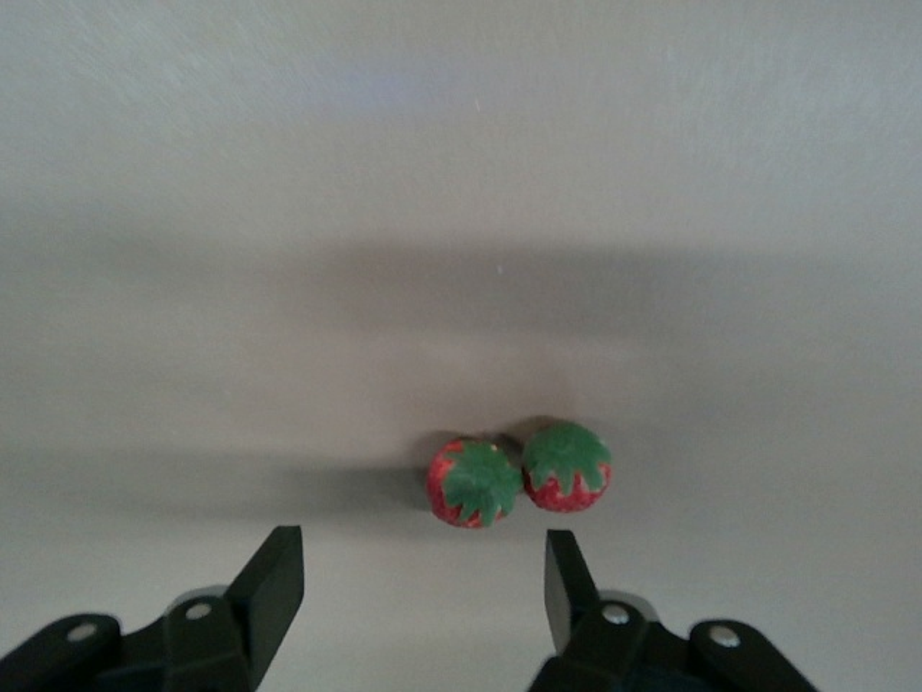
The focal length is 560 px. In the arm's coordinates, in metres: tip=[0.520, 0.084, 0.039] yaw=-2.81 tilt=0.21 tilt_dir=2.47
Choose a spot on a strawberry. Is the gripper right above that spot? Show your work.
Strawberry: at (471, 482)
Going straight down, the gripper lands at: (420, 483)
Error right in the picture ≈ 0.016 m
Error up in the picture ≈ 0.010 m
Picture right, in the arm's axes = (cos(yaw), sin(yaw)) = (cos(-2.81), sin(-2.81)) = (-0.946, -0.326)
Picture up, in the arm's axes = (-sin(yaw), cos(yaw)) = (0.326, -0.946)
Move = error right × picture right + error up × picture up = 0.016 × (-0.946, -0.326) + 0.010 × (0.326, -0.946) = (-0.012, -0.015) m
Goal = tip + move = (0.520, 0.084) + (-0.012, -0.015) = (0.508, 0.069) m
Distance to move = √((-0.012)² + (-0.015)²) = 0.019 m
Lined up (within 0.02 m)? 0.019 < 0.02, so yes
